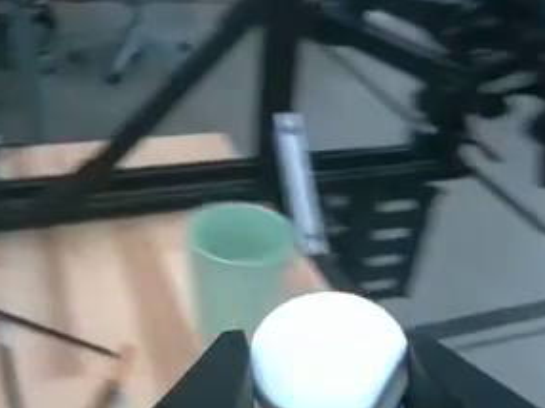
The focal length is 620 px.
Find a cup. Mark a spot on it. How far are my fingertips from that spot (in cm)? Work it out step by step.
Where the fingertips would meet: pixel (355, 364), depth ≈ 11.0 cm
Cup: pixel (241, 237), depth ≈ 49.1 cm
Ahead = object depth - fingertip depth = 49.1 - 11.0 = 38.1 cm
Right of the fingertips ≈ -5.5 cm
Down from the fingertips ≈ -3.4 cm
Distance = √(ahead² + right² + down²) = √(38.1² + (-5.5)² + (-3.4)²) = 38.6 cm
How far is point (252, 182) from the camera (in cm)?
71.1
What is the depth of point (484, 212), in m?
2.39
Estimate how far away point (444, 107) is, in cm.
74.3
